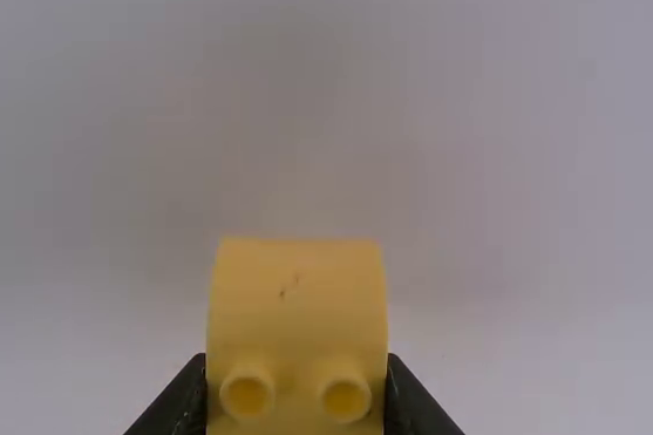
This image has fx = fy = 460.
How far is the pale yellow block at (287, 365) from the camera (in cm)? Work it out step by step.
Actual span ≈ 3.2 cm
Edges: (206, 365), (386, 365)
Span in the image = 386 − 206 = 180 px
Depth = focal length × actual span / span in the image = 460 × 3.2 / 180 = 8.2 cm
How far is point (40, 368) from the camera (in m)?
0.138
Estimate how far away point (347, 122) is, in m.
0.119
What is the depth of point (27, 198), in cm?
12.2
